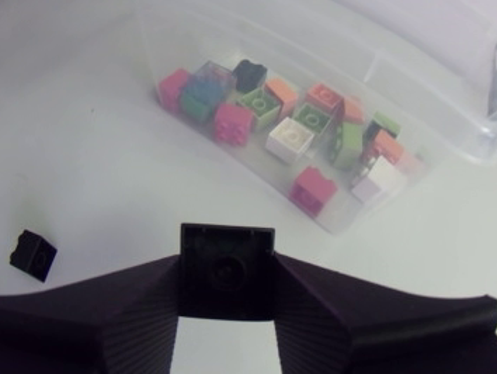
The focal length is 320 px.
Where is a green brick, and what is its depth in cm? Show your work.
Pixel: (260, 101)
Edge pixels: (252, 91), (271, 122)
Size in pixels = sqrt((271 - 252)**2 + (122 - 91)**2) = 36 px
Real size ~ 2.5 cm
Distance = focal length * real size / size in pixels = 320 * 2.5 / 36 = 22.2 cm
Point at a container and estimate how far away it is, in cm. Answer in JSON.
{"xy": [275, 58], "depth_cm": 16.2}
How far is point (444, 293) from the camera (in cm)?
23.3
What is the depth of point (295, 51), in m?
0.148
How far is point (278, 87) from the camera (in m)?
0.181
